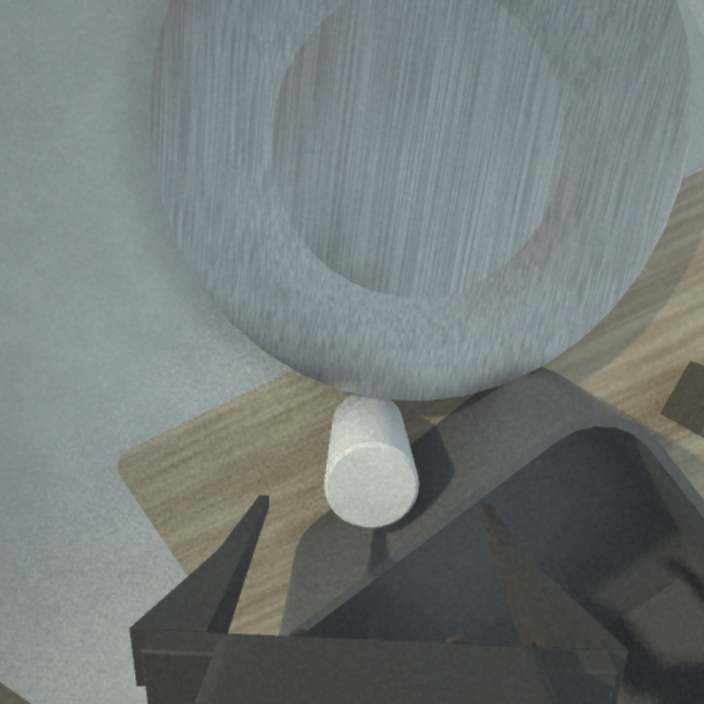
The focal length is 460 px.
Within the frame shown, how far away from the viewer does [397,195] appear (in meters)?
0.216

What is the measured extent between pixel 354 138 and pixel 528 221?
0.298 feet

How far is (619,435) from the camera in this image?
20.1 cm

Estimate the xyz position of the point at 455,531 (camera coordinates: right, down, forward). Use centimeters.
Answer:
(5.9, 10.1, 25.7)

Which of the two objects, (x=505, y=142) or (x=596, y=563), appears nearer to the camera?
(x=505, y=142)

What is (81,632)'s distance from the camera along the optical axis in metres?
0.279

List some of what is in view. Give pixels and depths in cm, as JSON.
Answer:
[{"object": "plate", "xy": [419, 164], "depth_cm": 21.3}, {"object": "cylinder", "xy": [370, 463], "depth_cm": 17.9}, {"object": "bin", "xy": [563, 532], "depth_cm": 25.6}]

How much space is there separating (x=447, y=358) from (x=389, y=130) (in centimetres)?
10.9

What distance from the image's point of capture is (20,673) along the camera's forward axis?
286mm

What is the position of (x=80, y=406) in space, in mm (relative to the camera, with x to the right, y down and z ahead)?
(-144, 29, 247)

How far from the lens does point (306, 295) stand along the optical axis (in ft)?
0.726

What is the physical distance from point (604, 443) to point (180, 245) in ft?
0.780

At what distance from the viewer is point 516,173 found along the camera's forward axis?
0.699 feet

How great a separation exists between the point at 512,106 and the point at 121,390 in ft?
0.781

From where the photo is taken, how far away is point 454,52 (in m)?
0.202

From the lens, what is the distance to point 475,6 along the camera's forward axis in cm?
19.8

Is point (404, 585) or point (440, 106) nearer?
point (440, 106)

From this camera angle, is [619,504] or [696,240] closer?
[696,240]
